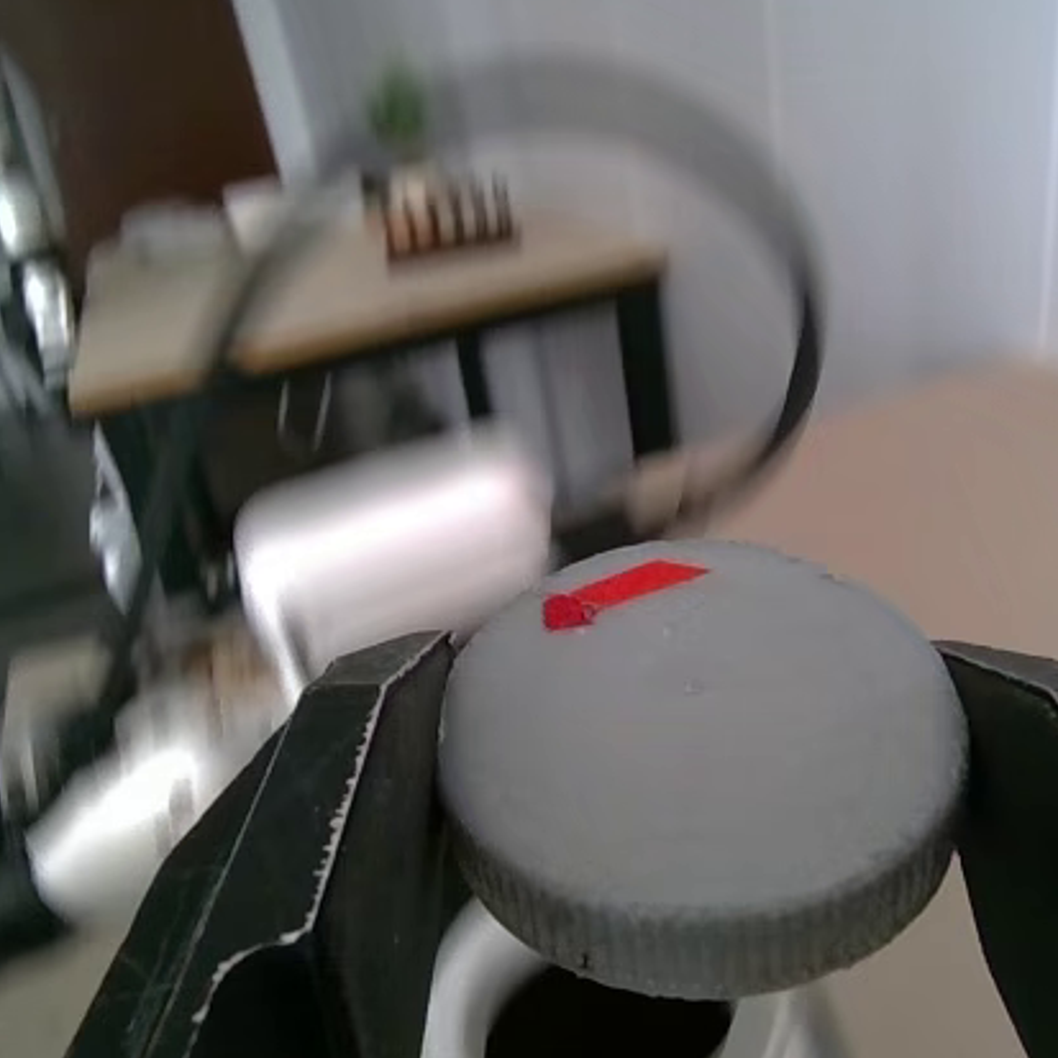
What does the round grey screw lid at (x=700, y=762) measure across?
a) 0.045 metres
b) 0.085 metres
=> a)
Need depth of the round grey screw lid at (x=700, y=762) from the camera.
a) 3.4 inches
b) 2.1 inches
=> a)
